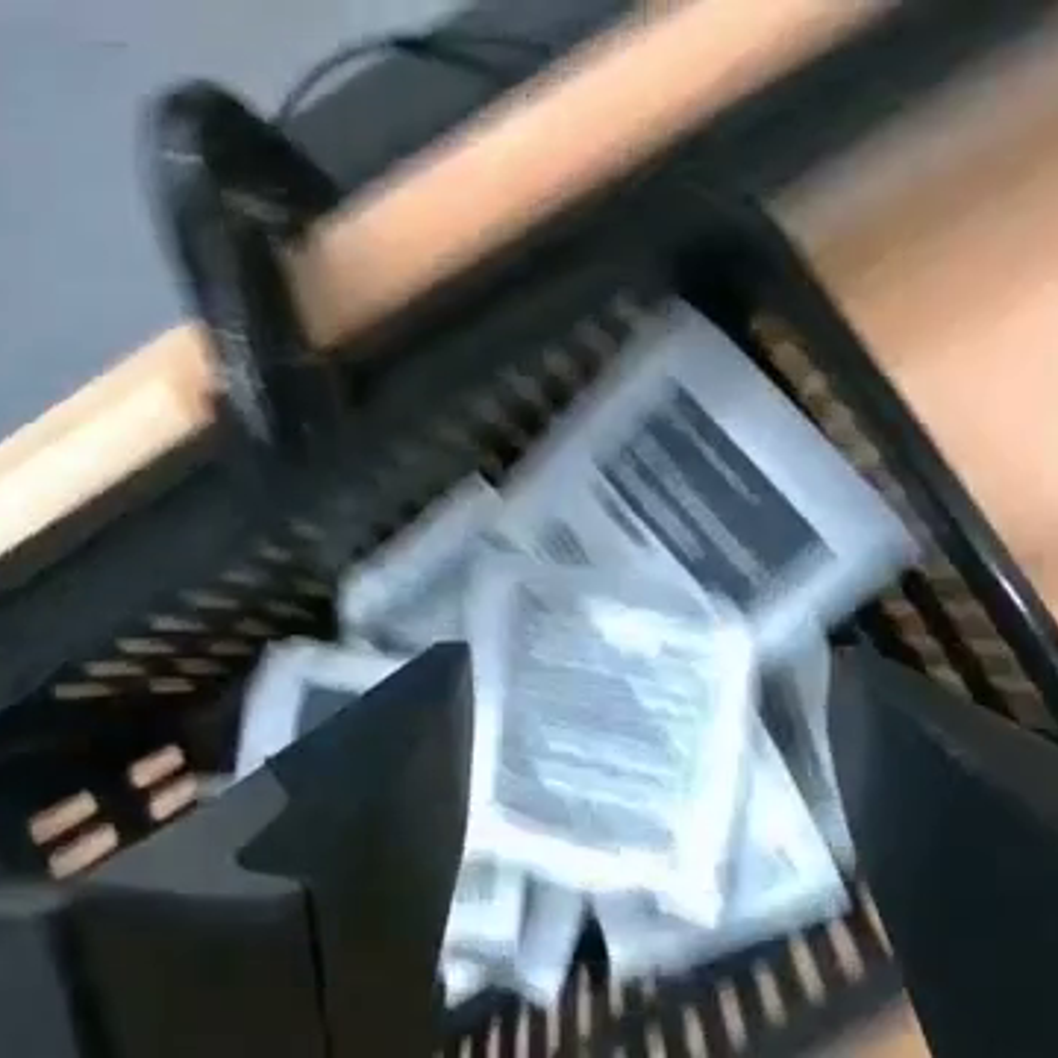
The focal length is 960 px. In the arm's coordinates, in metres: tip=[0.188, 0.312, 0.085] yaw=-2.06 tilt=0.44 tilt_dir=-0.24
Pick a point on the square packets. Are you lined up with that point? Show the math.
Square packets: at (603, 692)
Spot straight below the gripper: (674, 679)
Error right in the image ≈ -0.011 m
Error up in the image ≈ -0.003 m
Image right, in the arm's axes = (cos(yaw), sin(yaw)) = (cos(-2.06), sin(-2.06)) = (-0.470, -0.883)
Image up, in the arm's axes = (-sin(yaw), cos(yaw)) = (0.883, -0.470)
Move = error right * image right + error up * image up = -0.011 * (-0.470, -0.883) + (-0.003) * (0.883, -0.470) = (0.003, 0.011) m
Target = tip + move = (0.188, 0.312) + (0.003, 0.011) = (0.191, 0.323) m
Length of the move = sqrt(0.003^2 + 0.011^2) = 0.011 m
Lined up (within 0.02 m)? 0.011 < 0.02, so yes
